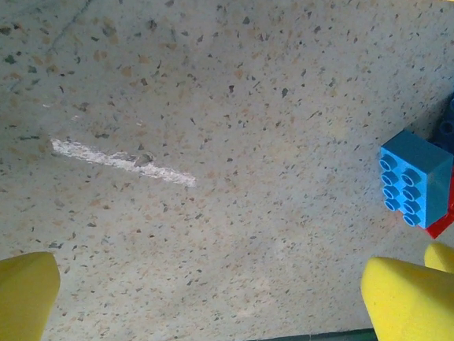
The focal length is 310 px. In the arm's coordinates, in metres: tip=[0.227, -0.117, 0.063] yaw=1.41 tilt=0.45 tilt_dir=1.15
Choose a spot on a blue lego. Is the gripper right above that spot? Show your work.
Blue lego: at (417, 166)
Spot straight below the gripper: (156, 174)
Error right in the picture ≈ 0.143 m
Error up in the picture ≈ -0.019 m (measured in the arm's xy plane; from this camera angle, the point appears above the landing spot)
Picture right, in the arm's axes = (cos(yaw), sin(yaw)) = (cos(1.41), sin(1.41)) = (0.160, 0.987)
Picture up, in the arm's axes = (-sin(yaw), cos(yaw)) = (-0.987, 0.160)
Move = error right × picture right + error up × picture up = 0.143 × (0.160, 0.987) + (-0.019) × (-0.987, 0.160) = (0.042, 0.138) m
New position = tip + move = (0.227, -0.117) + (0.042, 0.138) = (0.269, 0.021) m
Distance to move = √(0.042² + 0.138²) = 0.144 m
Lined up (within 0.02 m)? 0.144 ≥ 0.02, so no
